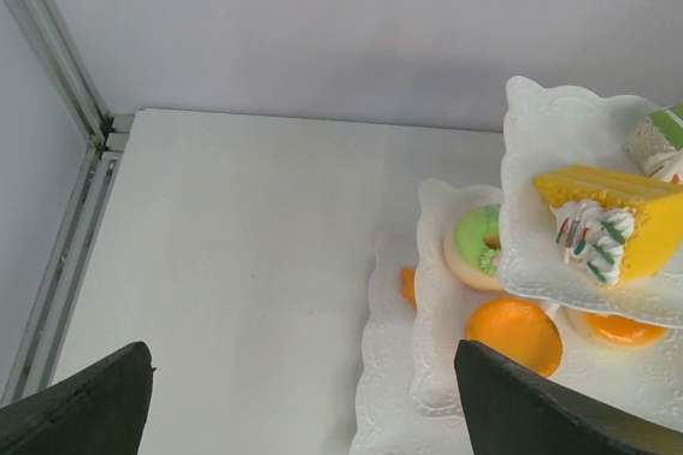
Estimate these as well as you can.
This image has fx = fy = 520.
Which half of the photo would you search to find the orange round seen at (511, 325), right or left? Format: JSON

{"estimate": "right"}

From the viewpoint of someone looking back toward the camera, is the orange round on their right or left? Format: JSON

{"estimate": "left"}

